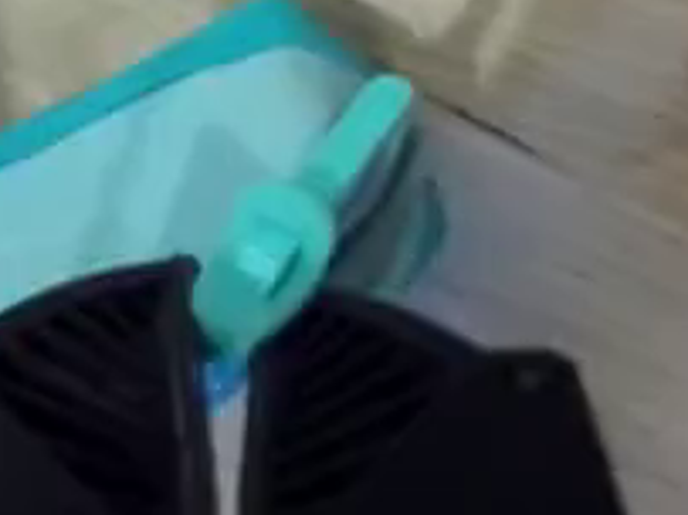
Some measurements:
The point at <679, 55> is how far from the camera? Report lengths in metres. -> It's roughly 0.297 metres from the lens.
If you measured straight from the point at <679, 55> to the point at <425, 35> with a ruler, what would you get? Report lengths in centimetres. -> ~5.9 centimetres
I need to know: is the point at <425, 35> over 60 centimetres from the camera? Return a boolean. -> false
